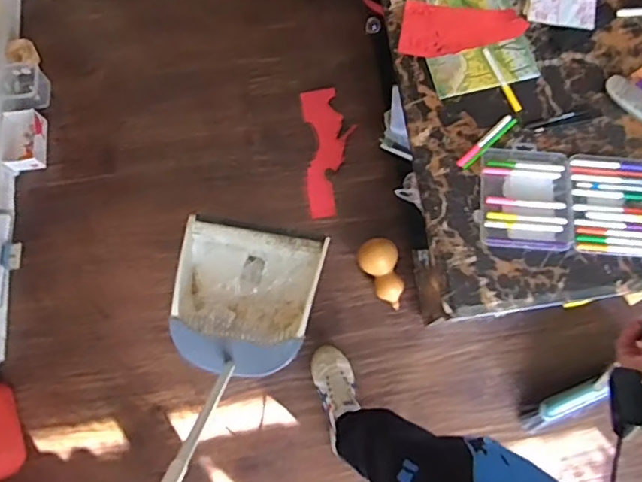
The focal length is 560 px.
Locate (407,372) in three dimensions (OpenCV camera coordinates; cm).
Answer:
(21.5, 31.3, 139.8)

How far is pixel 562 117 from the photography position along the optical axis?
1069mm

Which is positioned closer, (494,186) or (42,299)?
(494,186)

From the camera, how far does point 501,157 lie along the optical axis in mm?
1048

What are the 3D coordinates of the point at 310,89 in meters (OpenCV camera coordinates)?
(-0.026, -0.437, 1.572)

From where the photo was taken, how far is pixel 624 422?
1.922ft

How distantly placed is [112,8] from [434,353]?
4.607ft

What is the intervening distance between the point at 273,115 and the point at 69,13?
28.30 inches

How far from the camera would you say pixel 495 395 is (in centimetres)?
138.7

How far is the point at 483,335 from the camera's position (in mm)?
1397

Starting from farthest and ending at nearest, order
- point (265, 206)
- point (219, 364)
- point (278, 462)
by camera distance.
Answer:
point (265, 206)
point (278, 462)
point (219, 364)

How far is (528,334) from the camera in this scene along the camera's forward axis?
1.383 metres

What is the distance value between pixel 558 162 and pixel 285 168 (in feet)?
2.495

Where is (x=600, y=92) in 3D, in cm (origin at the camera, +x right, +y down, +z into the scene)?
(55.8, -29.6, 105.8)

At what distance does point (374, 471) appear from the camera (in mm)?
970

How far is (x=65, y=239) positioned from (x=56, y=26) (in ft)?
2.236

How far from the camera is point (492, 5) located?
112.2 centimetres

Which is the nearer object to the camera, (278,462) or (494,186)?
(494,186)

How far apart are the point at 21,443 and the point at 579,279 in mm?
1292

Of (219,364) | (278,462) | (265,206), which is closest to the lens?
(219,364)

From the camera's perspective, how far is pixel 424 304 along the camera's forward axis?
1.413 meters

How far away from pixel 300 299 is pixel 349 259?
0.410 metres

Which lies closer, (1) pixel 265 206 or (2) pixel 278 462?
(2) pixel 278 462
